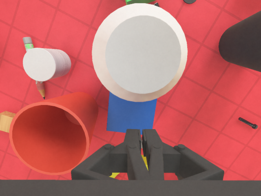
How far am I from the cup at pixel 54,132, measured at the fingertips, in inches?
5.8 inches
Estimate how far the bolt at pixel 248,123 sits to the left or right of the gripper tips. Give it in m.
right: 0.175 meters
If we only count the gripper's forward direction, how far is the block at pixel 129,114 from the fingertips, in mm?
71 millimeters
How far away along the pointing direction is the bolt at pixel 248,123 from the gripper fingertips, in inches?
4.6 inches
